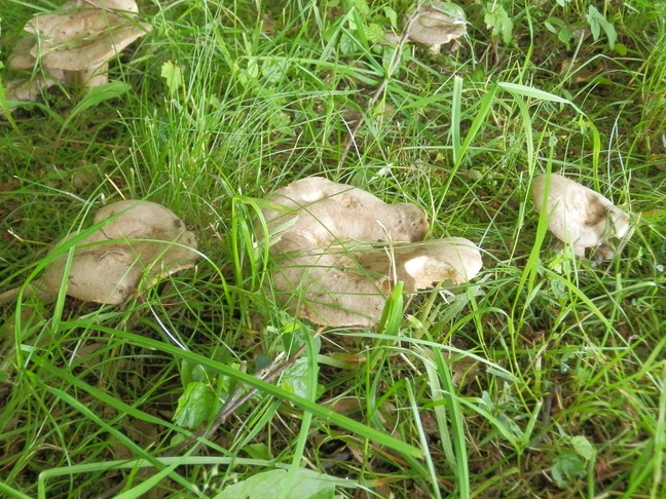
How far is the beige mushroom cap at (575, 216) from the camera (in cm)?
72.5
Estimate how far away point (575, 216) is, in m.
0.700
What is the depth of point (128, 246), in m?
0.670
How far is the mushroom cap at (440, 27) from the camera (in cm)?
101.0
